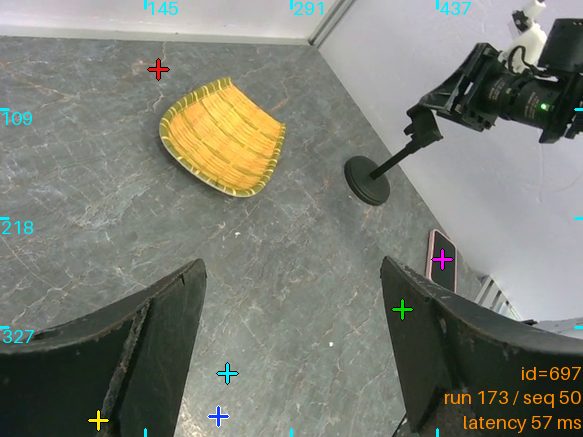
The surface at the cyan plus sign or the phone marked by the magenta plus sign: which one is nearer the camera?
surface at the cyan plus sign
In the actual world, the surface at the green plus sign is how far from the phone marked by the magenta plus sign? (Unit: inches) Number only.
27.2
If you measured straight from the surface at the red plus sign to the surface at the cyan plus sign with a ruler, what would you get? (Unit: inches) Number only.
18.0
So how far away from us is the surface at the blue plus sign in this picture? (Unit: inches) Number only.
14.9
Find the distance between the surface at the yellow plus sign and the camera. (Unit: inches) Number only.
2.8
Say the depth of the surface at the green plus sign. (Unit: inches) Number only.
4.6
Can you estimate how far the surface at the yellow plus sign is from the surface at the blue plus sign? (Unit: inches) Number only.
13.9
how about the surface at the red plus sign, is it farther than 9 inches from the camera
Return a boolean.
True
